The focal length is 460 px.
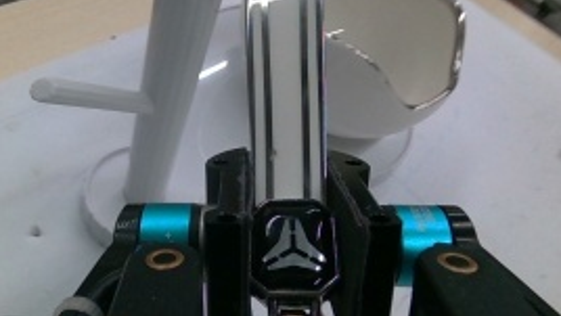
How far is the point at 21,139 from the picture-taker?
0.224 m

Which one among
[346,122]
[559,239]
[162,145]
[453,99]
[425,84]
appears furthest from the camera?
[453,99]

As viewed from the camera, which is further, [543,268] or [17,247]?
[543,268]

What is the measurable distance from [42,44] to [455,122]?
1.016 ft

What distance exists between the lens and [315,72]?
88mm

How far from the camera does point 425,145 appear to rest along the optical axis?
1.123ft

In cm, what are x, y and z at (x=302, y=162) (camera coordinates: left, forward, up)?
(-0.4, 8.8, -0.1)

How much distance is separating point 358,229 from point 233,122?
0.196m

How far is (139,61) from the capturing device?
0.290m

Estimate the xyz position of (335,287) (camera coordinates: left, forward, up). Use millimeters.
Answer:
(-10, 88, -25)

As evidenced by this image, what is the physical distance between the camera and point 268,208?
8.9cm

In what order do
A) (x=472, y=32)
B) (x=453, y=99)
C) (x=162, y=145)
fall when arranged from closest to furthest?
(x=162, y=145) < (x=453, y=99) < (x=472, y=32)

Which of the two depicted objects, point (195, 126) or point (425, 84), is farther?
point (425, 84)

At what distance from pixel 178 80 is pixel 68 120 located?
12.2 centimetres

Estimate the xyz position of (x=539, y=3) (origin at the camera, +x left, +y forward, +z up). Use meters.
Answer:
(-1.233, 2.306, 0.743)

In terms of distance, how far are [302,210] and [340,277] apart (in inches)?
0.57

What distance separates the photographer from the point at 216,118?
0.264m

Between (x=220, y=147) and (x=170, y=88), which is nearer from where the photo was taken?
(x=170, y=88)

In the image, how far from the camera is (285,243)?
0.287ft

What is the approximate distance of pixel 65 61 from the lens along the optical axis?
26.7 centimetres

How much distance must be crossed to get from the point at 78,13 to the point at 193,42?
0.741 ft

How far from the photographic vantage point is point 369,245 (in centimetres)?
7.5

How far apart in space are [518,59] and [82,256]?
0.457 meters
